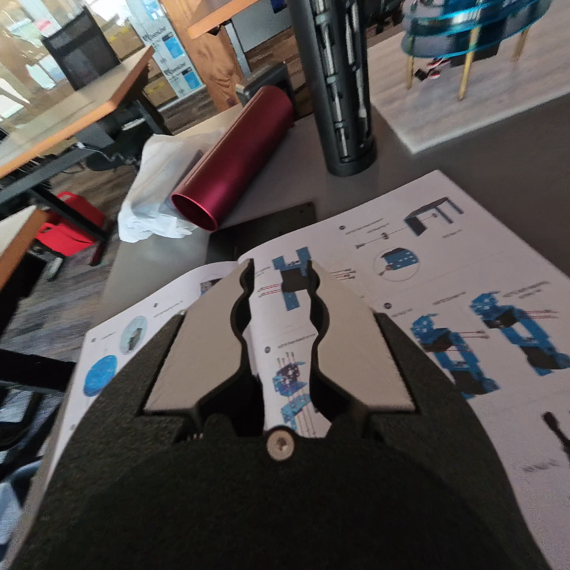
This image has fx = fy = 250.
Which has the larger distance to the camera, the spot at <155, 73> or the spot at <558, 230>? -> the spot at <155, 73>
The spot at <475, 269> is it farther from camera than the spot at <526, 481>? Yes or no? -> yes
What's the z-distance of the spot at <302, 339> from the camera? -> 18.6cm
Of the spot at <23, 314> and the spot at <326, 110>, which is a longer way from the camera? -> the spot at <23, 314>
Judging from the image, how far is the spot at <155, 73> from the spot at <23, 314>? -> 319.2cm
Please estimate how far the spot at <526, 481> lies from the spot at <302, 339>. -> 13.3cm
